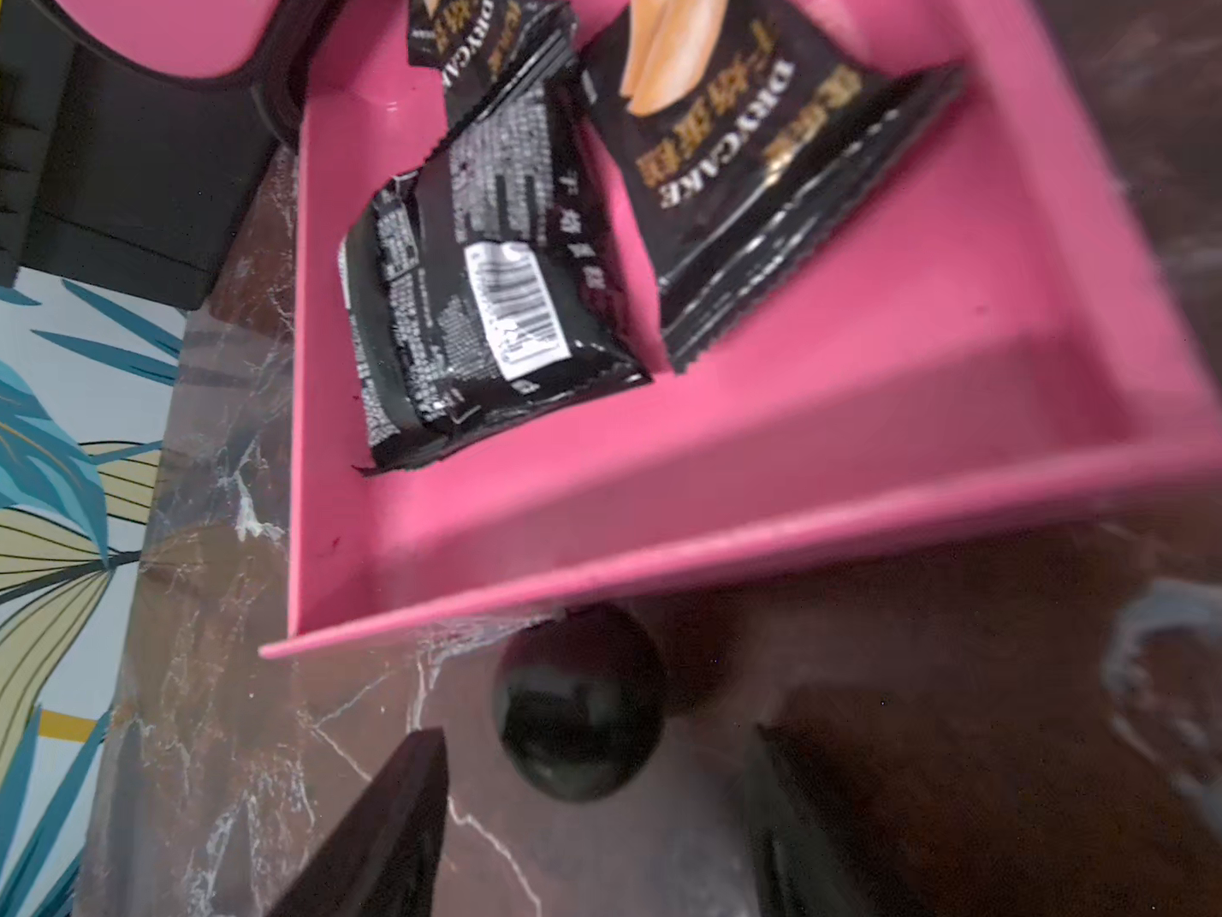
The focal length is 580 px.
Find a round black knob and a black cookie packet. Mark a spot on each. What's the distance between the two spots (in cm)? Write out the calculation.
Round black knob: at (581, 670), depth ≈ 9.4 cm
Black cookie packet: at (483, 296), depth ≈ 11.8 cm
Offset across the image ≈ 6.5 cm
Depth offset = 11.8 - 9.4 = 2.4 cm
Straight-line distance = √(offset across the image² + depth offset²) = √(6.5² + 2.4²) = 6.9 cm
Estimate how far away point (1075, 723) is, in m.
0.07
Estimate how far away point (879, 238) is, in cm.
9.3
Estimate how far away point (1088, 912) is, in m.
0.07
